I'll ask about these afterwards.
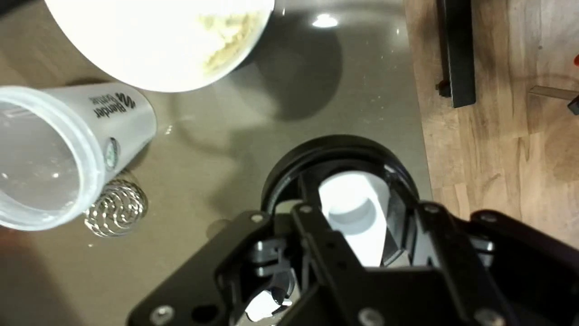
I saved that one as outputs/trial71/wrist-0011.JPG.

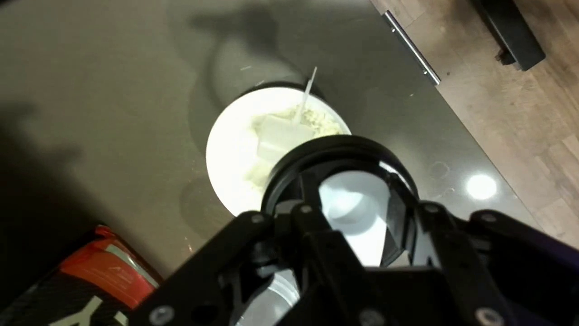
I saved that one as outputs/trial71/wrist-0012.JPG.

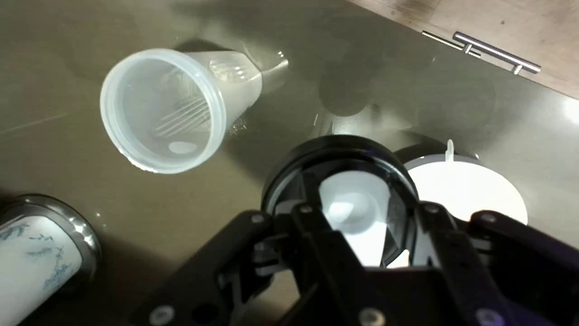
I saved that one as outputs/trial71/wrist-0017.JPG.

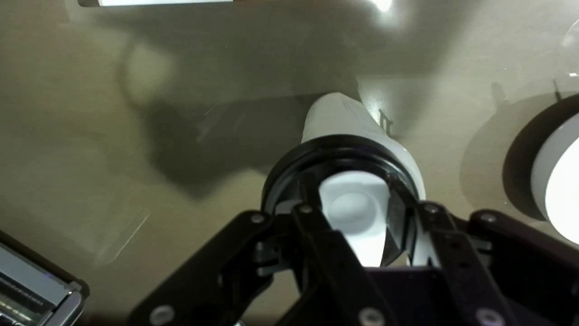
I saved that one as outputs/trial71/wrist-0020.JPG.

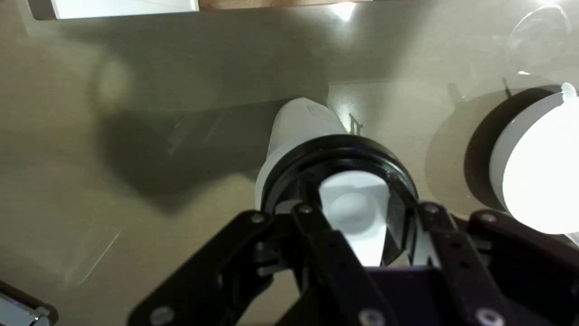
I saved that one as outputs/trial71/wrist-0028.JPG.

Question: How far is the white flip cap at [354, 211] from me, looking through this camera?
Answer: 171 mm.

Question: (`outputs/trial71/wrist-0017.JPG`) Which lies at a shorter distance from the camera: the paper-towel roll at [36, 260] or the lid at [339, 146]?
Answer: The lid.

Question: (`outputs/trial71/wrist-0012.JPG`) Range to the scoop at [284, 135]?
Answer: 338 mm.

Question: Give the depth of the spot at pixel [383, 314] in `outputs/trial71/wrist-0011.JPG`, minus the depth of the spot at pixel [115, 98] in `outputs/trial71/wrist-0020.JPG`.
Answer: -318 mm.

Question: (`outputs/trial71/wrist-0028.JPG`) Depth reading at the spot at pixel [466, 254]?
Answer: 93 mm.

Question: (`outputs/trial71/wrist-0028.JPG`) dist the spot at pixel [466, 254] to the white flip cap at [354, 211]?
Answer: 80 mm.

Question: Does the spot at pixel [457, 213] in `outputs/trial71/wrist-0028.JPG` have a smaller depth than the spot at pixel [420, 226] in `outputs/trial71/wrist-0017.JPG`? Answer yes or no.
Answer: No.

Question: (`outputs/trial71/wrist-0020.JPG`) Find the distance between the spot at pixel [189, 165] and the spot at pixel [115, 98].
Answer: 114 mm.

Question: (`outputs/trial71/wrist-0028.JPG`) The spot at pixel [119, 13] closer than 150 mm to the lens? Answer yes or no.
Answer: No.

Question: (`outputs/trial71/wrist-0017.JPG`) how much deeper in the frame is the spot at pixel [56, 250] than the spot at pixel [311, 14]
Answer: 122 mm.

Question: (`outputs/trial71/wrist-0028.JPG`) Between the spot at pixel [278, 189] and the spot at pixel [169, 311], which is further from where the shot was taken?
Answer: The spot at pixel [278, 189].

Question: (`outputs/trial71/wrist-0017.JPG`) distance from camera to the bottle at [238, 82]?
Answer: 309 mm.

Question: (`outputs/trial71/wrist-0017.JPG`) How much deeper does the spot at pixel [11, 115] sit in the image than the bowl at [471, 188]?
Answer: 138 mm.

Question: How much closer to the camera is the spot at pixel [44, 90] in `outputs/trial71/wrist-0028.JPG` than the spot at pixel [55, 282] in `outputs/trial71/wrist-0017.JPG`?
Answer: 119 mm.

